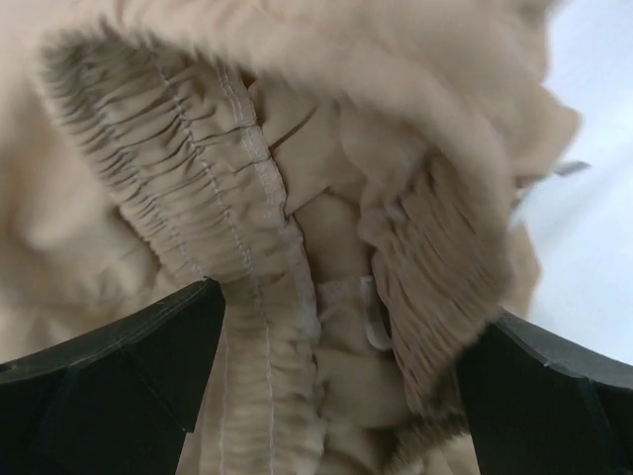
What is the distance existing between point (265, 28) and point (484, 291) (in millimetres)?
88

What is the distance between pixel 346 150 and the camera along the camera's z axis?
13.0 cm

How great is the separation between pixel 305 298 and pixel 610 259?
133 millimetres

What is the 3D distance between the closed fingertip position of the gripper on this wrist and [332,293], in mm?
2

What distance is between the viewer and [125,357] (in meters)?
0.089

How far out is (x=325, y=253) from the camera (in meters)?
0.148

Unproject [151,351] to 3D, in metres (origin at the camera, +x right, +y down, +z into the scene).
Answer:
(-0.038, 0.026, 0.101)

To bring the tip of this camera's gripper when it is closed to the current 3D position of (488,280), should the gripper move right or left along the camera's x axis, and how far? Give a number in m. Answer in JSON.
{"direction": "right", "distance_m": 0.037}

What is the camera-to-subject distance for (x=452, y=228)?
0.357 feet

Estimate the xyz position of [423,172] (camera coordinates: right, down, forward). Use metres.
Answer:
(0.029, -0.017, 0.114)

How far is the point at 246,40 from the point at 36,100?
0.084m

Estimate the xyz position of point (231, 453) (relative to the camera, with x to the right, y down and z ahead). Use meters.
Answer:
(-0.030, 0.078, 0.155)

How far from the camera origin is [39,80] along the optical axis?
4.91 inches

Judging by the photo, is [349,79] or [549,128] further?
[549,128]

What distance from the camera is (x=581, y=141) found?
0.167 m

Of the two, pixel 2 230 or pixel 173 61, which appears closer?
pixel 173 61

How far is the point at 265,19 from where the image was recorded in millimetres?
113

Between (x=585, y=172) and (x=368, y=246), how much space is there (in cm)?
10.1

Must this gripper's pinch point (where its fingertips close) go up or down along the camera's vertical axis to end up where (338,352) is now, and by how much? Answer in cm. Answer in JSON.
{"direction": "down", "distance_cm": 2.3}

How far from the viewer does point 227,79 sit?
0.131 m

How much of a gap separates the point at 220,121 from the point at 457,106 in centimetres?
7.1

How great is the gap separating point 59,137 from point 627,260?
0.224 metres

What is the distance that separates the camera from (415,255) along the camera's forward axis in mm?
120

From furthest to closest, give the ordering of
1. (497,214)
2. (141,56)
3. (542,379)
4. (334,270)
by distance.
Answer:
(334,270) → (141,56) → (497,214) → (542,379)

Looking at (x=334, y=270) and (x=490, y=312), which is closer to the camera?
(x=490, y=312)

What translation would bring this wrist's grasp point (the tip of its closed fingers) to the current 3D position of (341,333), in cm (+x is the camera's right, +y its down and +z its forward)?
(0.3, 1.6, 0.3)

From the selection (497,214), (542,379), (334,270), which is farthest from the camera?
(334,270)
